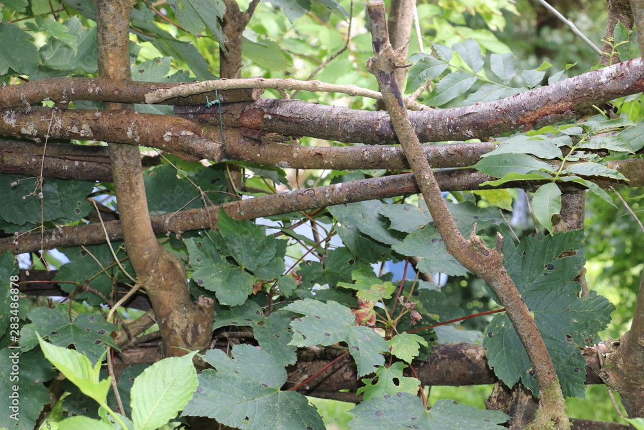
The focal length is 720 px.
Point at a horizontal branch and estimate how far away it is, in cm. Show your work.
Pixel: (428, 370)
Opposite edges: (119, 366), (598, 366)
Size in pixels = 598 - 119 = 479 px
Real size: about 56.1 cm
Distance from the camera = focal length * real size / size in pixels = 720 * 56.1 / 479 = 84.3 cm
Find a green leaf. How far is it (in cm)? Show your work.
Pixel: (547, 311)
Opposite edges: (536, 391), (555, 234)
Size in pixels = sqrt((555 - 536)^2 + (391 - 234)^2) = 158 px
Real size: about 16.7 cm
Distance from the camera = focal length * real size / size in pixels = 720 * 16.7 / 158 = 76.1 cm
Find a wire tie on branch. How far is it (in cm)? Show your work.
Pixel: (220, 120)
Opposite edges: (214, 90), (225, 149)
Size in pixels = sqrt((225 - 214)^2 + (149 - 90)^2) = 60 px
Real size: about 6.4 cm
Distance from the camera = focal length * real size / size in pixels = 720 * 6.4 / 60 = 76.8 cm
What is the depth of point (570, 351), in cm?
74.3
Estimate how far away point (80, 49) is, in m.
0.873
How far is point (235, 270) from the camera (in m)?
0.831
